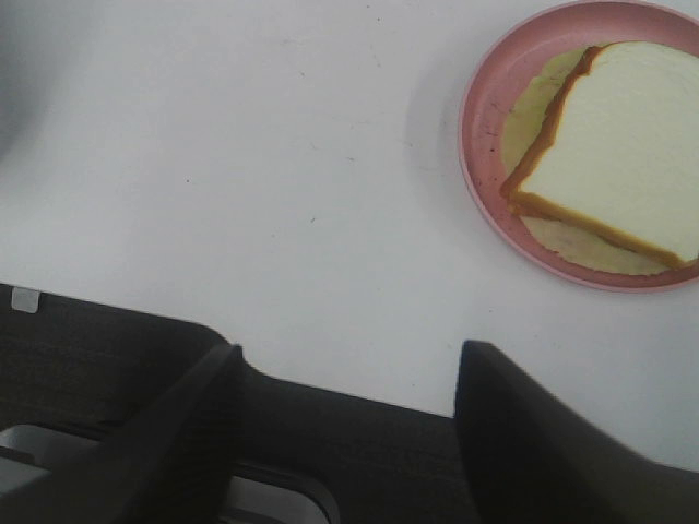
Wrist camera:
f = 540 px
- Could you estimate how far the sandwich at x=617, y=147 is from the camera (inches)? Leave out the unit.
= 13
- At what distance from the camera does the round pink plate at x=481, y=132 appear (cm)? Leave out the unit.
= 40
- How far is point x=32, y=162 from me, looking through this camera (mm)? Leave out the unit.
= 422
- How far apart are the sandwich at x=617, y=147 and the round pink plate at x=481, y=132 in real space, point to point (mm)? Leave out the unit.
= 93
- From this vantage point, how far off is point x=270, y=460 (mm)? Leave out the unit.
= 357
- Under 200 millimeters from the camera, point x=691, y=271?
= No.
